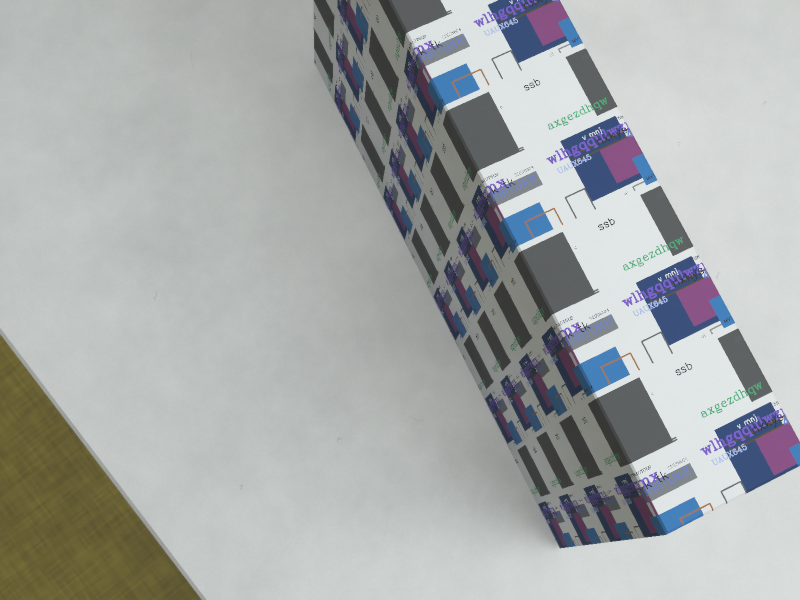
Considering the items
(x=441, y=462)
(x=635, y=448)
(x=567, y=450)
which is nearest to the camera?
(x=635, y=448)

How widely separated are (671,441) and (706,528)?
22.3cm

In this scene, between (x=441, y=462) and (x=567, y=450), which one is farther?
(x=441, y=462)

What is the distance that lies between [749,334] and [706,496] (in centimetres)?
24.8

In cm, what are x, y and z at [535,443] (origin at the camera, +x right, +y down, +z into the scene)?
(6.1, 6.5, 59.9)

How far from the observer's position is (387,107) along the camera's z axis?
577mm

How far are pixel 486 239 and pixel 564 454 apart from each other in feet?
0.336

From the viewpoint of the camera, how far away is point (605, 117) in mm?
485

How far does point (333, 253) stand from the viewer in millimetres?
685

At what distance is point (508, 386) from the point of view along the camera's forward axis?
0.599 metres

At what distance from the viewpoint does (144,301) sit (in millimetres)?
674

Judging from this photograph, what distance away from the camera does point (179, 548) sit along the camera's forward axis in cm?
65.0

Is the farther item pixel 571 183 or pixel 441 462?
pixel 441 462

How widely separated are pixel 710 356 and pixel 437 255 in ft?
0.597

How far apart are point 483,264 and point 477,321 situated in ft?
0.223

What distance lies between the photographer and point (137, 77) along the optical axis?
69.8 centimetres

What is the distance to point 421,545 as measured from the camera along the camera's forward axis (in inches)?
25.85

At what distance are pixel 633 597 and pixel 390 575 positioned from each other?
12.1 centimetres

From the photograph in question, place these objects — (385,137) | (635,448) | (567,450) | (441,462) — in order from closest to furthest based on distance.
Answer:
(635,448), (567,450), (385,137), (441,462)

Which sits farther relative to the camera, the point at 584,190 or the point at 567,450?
the point at 567,450

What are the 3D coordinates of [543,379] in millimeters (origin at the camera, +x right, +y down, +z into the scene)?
(57, 32, 527)

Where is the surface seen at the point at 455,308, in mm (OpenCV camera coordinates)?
(27, 4, 636)

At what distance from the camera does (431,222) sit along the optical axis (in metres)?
0.599
